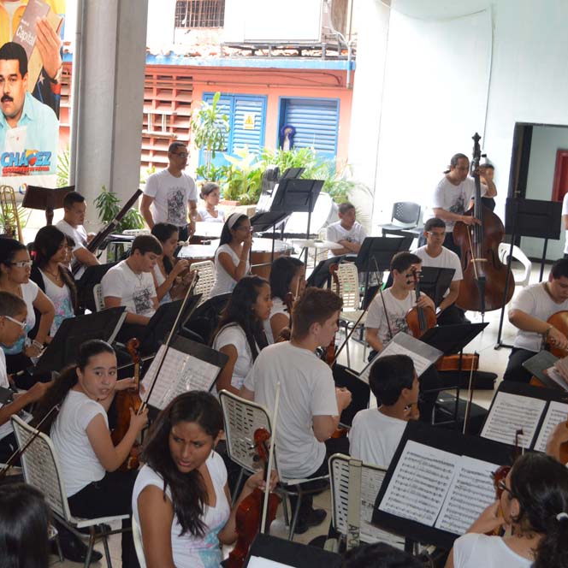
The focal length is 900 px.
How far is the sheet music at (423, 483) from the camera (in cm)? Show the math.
Endpoints: (431, 446), (405, 519)
Actual span ≈ 26.6 cm
Span in the image = √((431 - 405)² + (519 - 446)²) = 77 px
Distance = focal length × actual span / span in the image = 900 × 26.6 / 77 = 310.9 cm
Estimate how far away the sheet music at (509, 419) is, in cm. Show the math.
Endpoints: (523, 395), (505, 444)
Actual span ≈ 22.8 cm
Span in the image = √((523 - 505)² + (444 - 395)²) = 52 px
Distance = focal length × actual span / span in the image = 900 × 22.8 / 52 = 394.6 cm
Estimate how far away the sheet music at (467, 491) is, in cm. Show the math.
Endpoints: (481, 460), (457, 535)
Actual span ≈ 26.8 cm
Span in the image = √((481 - 457)² + (535 - 460)²) = 79 px
Distance = focal length × actual span / span in the image = 900 × 26.8 / 79 = 305.3 cm
